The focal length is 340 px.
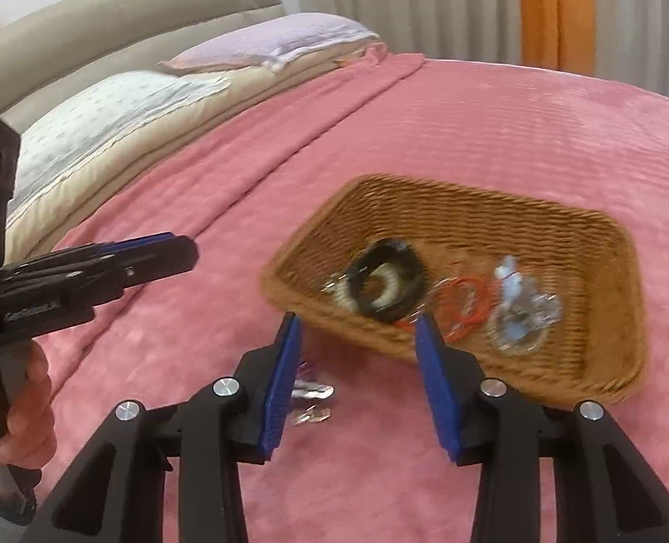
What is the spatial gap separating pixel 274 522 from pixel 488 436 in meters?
0.19

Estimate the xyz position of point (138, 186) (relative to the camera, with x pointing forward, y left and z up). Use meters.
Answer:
(0.504, 0.342, 0.137)

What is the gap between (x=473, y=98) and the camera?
68.8 centimetres

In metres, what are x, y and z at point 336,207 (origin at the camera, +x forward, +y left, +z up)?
(0.326, -0.002, 0.061)

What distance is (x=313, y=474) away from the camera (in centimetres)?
20.1

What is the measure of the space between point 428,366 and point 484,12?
1.94 m

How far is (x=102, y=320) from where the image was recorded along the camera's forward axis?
33.1cm

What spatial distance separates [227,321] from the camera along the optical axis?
1.042 feet

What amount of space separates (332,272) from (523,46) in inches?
72.01

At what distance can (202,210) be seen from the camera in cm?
46.1

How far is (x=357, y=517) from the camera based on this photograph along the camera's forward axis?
0.17 metres

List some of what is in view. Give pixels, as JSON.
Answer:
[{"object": "thin red cord bracelet", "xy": [469, 309]}]

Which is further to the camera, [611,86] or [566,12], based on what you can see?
[566,12]

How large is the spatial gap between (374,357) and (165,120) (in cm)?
59.8

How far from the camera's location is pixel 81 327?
321 mm

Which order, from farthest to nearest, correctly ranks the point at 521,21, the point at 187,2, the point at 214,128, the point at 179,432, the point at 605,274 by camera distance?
the point at 521,21 > the point at 187,2 > the point at 214,128 > the point at 605,274 > the point at 179,432

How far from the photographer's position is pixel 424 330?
0.11m

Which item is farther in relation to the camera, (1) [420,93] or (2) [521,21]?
(2) [521,21]
